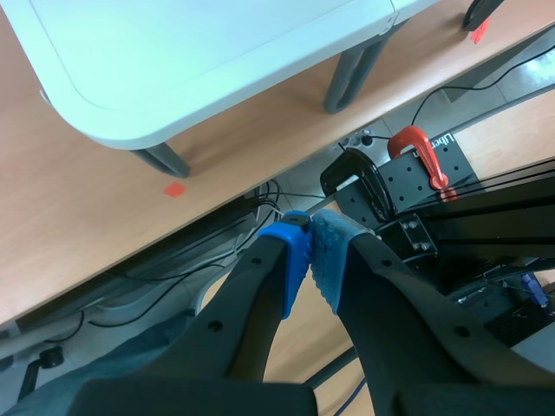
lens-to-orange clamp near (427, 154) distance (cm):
45.3
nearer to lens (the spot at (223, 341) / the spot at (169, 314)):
spot at (223, 341)
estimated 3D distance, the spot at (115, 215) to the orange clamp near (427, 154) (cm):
43.3
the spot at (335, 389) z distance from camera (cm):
44.7
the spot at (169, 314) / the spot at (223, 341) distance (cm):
119.0
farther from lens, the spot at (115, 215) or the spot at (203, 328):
spot at (115, 215)
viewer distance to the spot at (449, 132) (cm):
48.1
